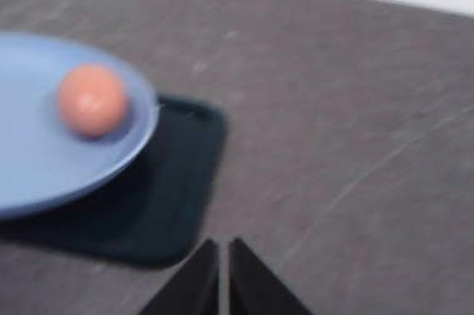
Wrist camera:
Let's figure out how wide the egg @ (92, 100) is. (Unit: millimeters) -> 41
